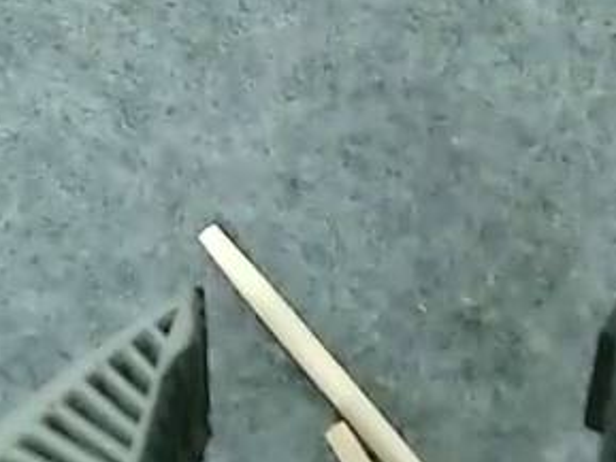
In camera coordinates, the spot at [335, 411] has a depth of 18.3 cm.
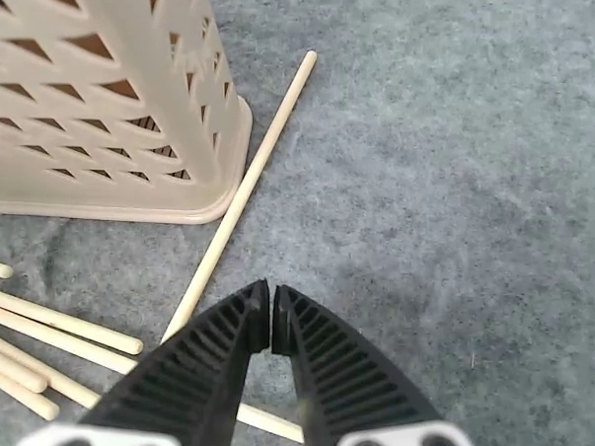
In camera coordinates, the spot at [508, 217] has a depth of 17.6 cm.
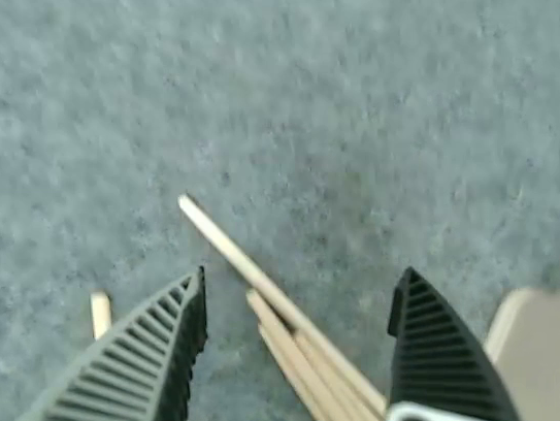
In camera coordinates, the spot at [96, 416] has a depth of 7.7 cm.
